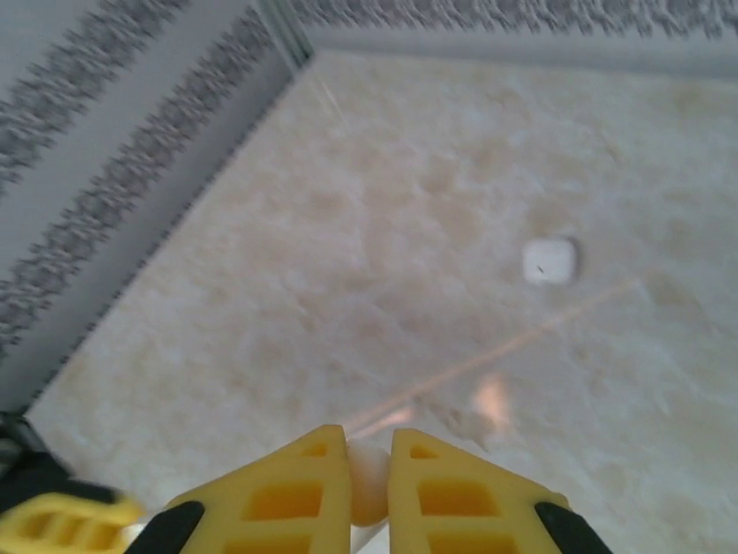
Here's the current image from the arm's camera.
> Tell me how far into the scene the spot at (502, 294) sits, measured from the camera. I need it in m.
Its depth is about 0.429m.
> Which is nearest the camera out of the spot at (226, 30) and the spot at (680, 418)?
Looks like the spot at (680, 418).
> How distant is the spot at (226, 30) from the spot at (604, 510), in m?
They're about 0.781m apart.
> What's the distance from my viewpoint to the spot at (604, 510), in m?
Somewhere near 0.320m.
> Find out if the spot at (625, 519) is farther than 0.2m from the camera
yes
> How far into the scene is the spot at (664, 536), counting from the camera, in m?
Close to 0.301m.
